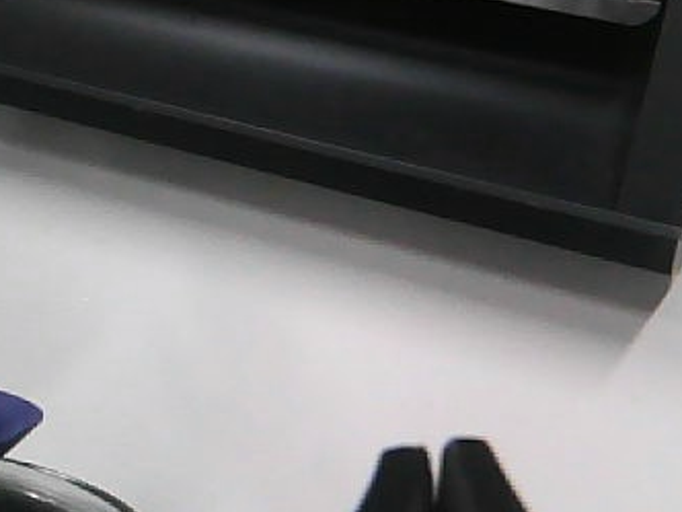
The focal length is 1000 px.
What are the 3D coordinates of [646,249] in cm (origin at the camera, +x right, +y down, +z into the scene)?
(16.1, -0.3, 51.7)

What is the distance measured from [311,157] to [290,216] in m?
0.079

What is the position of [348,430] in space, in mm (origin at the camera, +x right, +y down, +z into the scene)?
(5, 111, 644)

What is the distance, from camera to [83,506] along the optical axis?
0.452 meters

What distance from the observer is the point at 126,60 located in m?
0.652

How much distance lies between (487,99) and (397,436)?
0.218m

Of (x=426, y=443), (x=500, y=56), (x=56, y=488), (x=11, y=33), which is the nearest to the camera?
(x=56, y=488)

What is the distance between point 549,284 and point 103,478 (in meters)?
0.332

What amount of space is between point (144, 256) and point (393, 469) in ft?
2.005

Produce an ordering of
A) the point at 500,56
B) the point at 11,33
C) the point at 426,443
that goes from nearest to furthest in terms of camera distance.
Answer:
the point at 500,56 < the point at 426,443 < the point at 11,33

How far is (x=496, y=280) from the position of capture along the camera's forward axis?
0.612 meters

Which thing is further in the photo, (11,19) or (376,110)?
(11,19)

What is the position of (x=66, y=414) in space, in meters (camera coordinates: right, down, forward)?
(-0.187, 0.109, 0.719)

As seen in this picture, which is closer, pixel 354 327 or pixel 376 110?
pixel 376 110

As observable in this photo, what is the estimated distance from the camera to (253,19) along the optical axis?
24.53 inches

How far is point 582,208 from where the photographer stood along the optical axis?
52.7 centimetres

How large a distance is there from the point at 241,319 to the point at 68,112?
0.169 meters

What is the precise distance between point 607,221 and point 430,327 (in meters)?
0.150

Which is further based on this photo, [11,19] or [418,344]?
[11,19]

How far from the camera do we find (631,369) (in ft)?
1.911

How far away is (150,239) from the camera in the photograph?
0.698 metres

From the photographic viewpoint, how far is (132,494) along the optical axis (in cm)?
69.8

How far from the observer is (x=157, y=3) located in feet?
2.122
